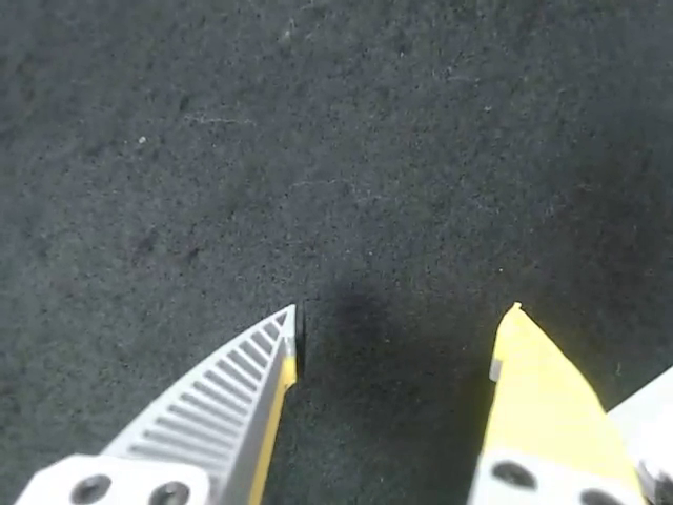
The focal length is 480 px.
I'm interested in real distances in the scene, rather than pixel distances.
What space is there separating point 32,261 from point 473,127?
0.136 m

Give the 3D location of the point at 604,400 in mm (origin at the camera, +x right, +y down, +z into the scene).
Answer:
(83, 46, 142)

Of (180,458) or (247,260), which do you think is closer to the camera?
(180,458)

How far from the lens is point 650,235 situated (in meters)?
0.141

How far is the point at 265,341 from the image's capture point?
0.112 meters

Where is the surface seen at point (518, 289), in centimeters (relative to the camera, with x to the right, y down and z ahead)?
(5.7, 1.3, 14.1)

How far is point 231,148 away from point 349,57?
0.143ft

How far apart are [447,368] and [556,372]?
0.046 meters

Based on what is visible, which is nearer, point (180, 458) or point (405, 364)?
point (180, 458)

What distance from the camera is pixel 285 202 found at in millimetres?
141

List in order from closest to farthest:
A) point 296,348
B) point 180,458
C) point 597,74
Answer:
1. point 180,458
2. point 296,348
3. point 597,74

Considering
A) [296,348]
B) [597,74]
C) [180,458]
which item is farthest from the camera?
[597,74]

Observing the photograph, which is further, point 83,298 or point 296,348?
point 83,298

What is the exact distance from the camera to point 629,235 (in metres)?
0.141

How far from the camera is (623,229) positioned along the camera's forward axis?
141mm

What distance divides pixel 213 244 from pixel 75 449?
0.074m

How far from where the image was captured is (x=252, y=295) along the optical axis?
0.465ft

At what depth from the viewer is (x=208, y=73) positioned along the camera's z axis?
0.140 metres

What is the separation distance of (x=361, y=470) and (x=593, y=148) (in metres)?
0.117

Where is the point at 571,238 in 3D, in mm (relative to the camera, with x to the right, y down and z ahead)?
(72, -2, 141)

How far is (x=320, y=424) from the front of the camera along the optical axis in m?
0.142

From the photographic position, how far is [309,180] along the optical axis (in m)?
0.141

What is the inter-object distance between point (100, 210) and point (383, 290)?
3.41 inches
